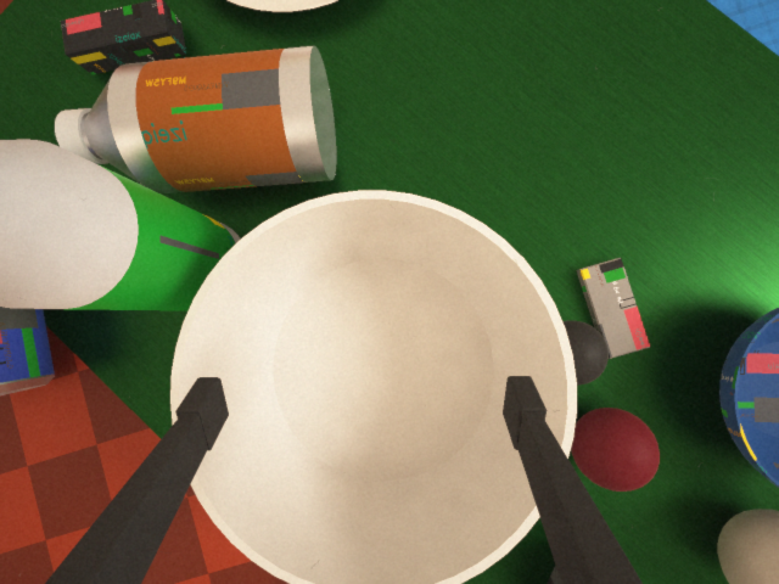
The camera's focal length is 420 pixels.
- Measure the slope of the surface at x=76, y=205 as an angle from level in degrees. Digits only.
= 66
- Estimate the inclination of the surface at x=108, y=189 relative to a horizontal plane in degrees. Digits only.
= 90
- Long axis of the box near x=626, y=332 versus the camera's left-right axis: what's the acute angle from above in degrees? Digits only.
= 74
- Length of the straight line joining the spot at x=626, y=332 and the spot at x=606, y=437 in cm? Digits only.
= 6.5
